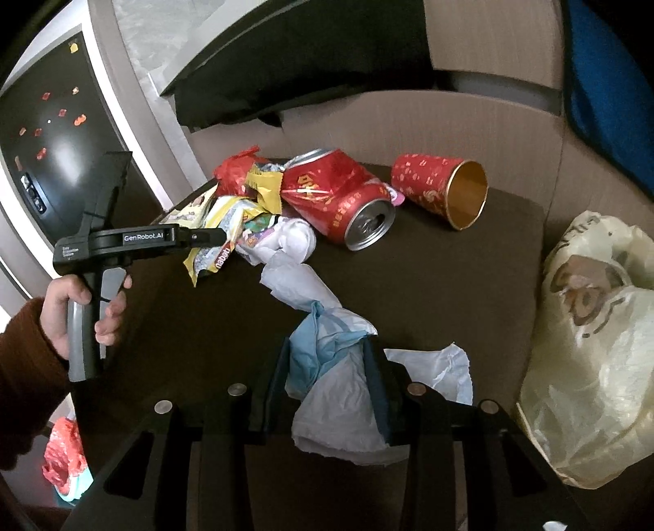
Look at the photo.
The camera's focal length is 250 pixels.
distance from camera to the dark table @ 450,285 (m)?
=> roughly 0.173 metres
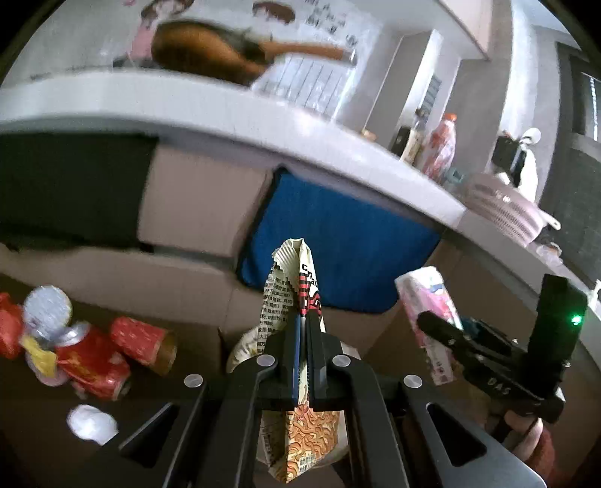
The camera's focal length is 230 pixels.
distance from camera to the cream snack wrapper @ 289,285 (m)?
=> roughly 0.124 metres
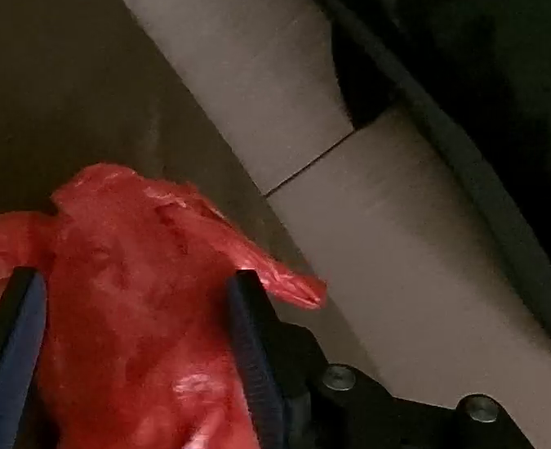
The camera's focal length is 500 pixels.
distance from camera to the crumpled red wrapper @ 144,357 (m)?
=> roughly 0.117 metres
